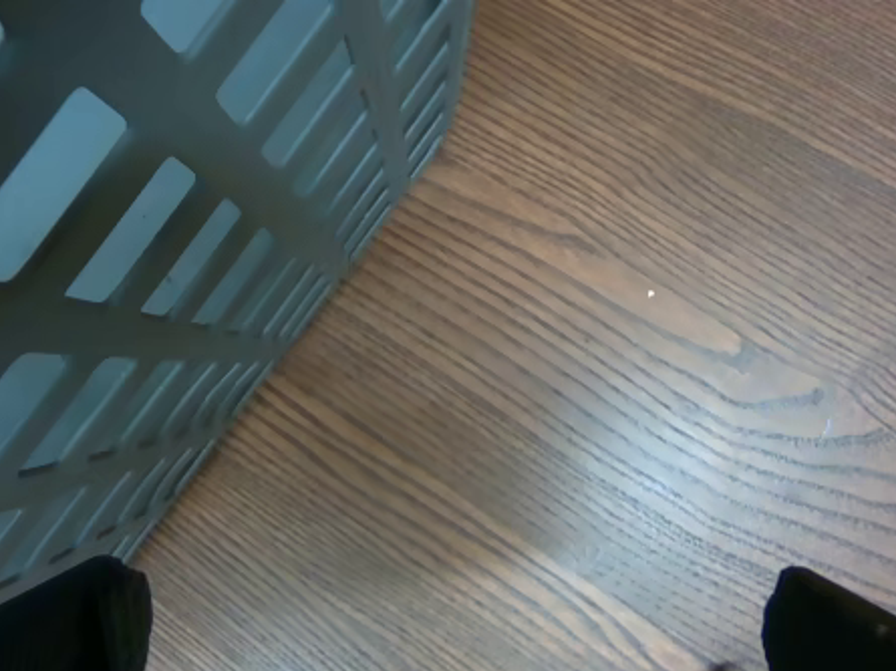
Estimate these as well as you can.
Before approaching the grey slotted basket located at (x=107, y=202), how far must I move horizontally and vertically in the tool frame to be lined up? It's 52 mm left and 50 mm up in the gripper's frame.
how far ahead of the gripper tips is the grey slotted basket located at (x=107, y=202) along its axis 30 mm along the approach axis.
